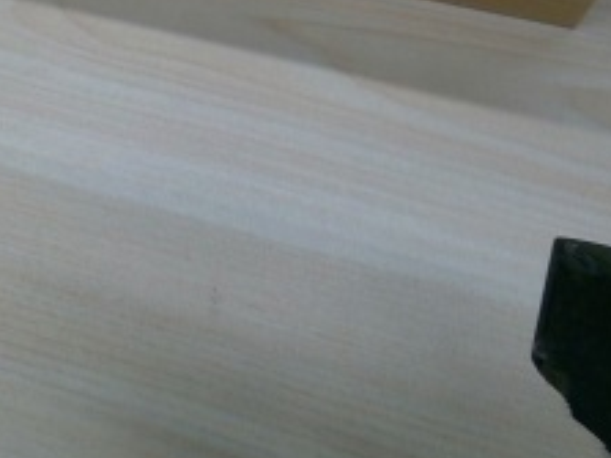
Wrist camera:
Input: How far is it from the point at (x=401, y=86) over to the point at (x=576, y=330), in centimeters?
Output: About 9.9 centimeters.
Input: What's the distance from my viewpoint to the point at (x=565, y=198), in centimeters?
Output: About 16.1 centimeters.
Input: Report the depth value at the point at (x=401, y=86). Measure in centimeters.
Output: About 17.2 centimeters.
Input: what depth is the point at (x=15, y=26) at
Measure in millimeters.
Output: About 171 millimeters.
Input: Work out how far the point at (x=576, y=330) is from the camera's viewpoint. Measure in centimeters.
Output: About 8.8 centimeters.
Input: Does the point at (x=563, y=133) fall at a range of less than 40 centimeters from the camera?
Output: Yes.
